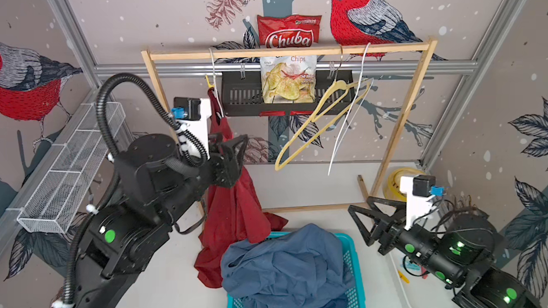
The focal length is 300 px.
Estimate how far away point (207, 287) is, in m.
0.90
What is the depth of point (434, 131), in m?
1.16
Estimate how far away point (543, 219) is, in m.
0.75
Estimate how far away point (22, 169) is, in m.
0.71
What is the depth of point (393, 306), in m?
0.88
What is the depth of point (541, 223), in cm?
76.0
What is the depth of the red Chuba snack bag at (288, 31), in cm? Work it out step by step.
True size ≈ 18.0 cm
Endpoints: (257, 31), (320, 31)
Size in pixels = 320 − 257 = 63 px
Distance = focal length × true size / size in pixels = 300 × 18.0 / 63 = 85.7 cm
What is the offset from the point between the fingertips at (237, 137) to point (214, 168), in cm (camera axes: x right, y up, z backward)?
-2.7, -6.1, 7.8
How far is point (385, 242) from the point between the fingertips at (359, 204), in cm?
10.3
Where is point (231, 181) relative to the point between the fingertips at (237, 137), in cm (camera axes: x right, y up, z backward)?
-0.1, -8.2, 7.5
